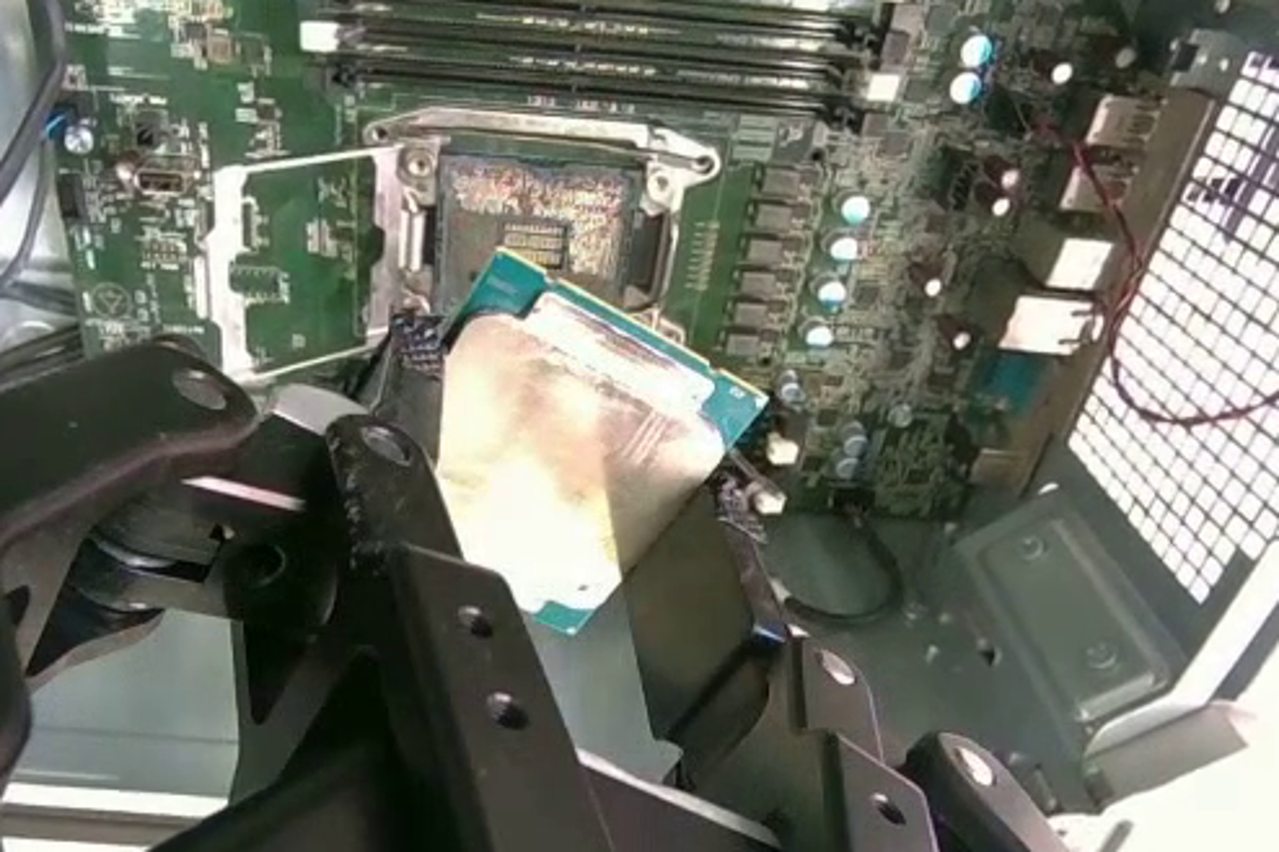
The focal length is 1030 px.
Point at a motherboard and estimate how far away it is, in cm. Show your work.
Pixel: (746, 117)
Endpoints: (60, 208), (1096, 208)
Span in the image = 1096 − 60 = 1036 px
Actual span ≈ 29.8 cm
Distance = focal length × actual span / span in the image = 1030 × 29.8 / 1036 = 29.6 cm
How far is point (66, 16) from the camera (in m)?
0.28
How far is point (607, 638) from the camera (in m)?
0.31
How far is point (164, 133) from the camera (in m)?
0.29
